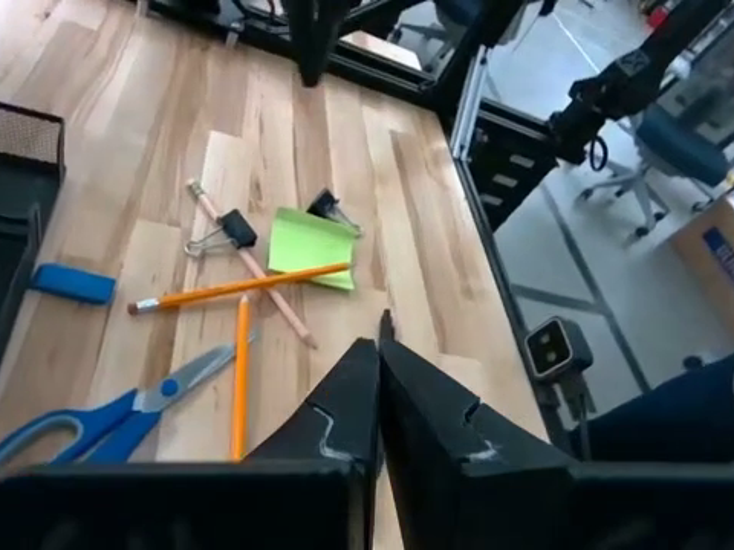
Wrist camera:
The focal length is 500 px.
Input: Which one's nearer, the surface at x=237, y=365 or the surface at x=584, y=60?
Output: the surface at x=237, y=365
Input: How far from the surface at x=237, y=365 is the surface at x=295, y=358, in mm?
Output: 49 millimetres
Input: Is the surface at x=75, y=324 or is the surface at x=295, y=358 the farther one from the camera?
Output: the surface at x=295, y=358
Input: How far would I have to move to get from the surface at x=75, y=324 to the surface at x=584, y=60 in a straight line, in mm?
Output: 3912 millimetres
Input: How far does the surface at x=17, y=365 sit from the surface at x=678, y=321, in mm?
Output: 2430 millimetres
Input: Depth of the surface at x=17, y=365 from the viewer, in mm?
Output: 274 millimetres
Input: Which is the more faraway one, the surface at x=285, y=142 or the surface at x=678, y=321?
Output: the surface at x=678, y=321
